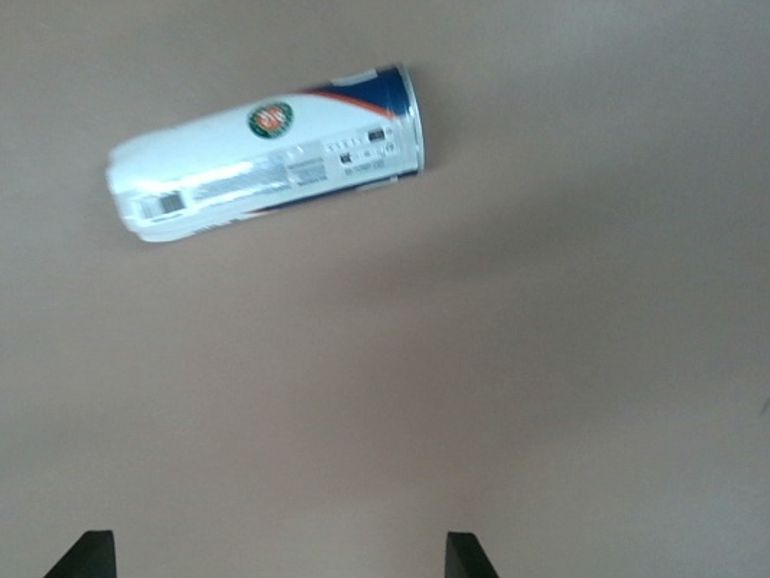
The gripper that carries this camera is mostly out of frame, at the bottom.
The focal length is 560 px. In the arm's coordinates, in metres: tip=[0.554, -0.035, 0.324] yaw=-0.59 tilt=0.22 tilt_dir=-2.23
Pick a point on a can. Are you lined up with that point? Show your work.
Can: pixel (267, 151)
Going straight down, the gripper lands at: (309, 308)
Offset right in the image ≈ -0.022 m
Offset up in the image ≈ 0.124 m
Image right, in the arm's axes = (cos(yaw), sin(yaw)) = (cos(-0.59), sin(-0.59)) = (0.831, -0.556)
Image up, in the arm's axes = (-sin(yaw), cos(yaw)) = (0.556, 0.831)
Move = offset right × image right + offset up × image up = -0.022 × (0.831, -0.556) + 0.124 × (0.556, 0.831) = (0.051, 0.115) m
Target = tip + move = (0.554, -0.035) + (0.051, 0.115) = (0.605, 0.080) m
Distance to move = √(0.051² + 0.115²) = 0.126 m
Lined up (within 0.02 m)? 0.126 ≥ 0.02, so no
